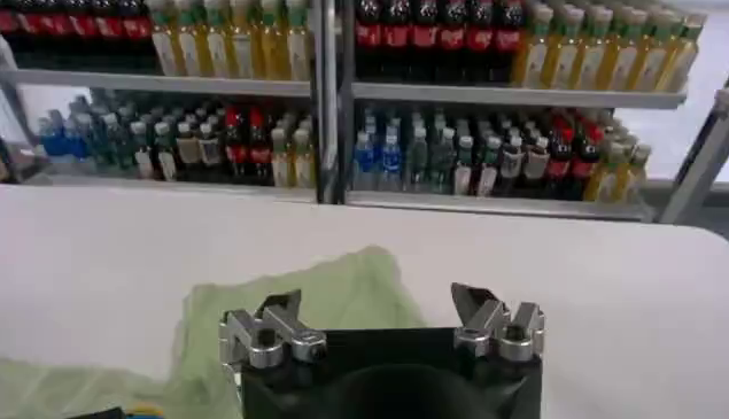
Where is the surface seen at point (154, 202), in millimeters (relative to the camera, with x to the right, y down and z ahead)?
(-226, -7, 411)

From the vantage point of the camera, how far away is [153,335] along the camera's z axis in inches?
10.52

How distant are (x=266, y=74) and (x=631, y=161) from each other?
108.2 centimetres

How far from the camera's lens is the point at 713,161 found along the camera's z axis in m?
0.90

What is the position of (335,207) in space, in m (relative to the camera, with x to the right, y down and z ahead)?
(-0.030, -0.002, 0.409)

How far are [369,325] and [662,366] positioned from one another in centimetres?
20.5

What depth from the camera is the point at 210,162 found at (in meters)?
1.18

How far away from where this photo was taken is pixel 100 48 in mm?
1048

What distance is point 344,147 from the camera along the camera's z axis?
109.4 centimetres

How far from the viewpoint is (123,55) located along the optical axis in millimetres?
1056

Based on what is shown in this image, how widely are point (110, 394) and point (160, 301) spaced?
77 millimetres

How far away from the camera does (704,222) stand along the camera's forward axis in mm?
1778

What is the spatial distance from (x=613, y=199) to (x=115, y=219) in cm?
126.4

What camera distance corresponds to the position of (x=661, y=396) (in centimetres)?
23.6

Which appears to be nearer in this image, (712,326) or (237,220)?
(712,326)

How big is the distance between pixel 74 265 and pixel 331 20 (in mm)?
745

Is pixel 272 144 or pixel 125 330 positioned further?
pixel 272 144

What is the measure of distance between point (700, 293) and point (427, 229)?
23.7 centimetres

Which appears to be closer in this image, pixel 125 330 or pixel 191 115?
pixel 125 330

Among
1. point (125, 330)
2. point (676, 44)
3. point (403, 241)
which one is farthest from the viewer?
point (676, 44)

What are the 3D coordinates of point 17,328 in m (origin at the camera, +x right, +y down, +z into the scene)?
(-0.246, 0.085, 0.270)

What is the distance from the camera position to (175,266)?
1.074 ft

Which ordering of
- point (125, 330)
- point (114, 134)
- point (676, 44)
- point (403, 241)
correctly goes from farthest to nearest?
1. point (114, 134)
2. point (676, 44)
3. point (403, 241)
4. point (125, 330)
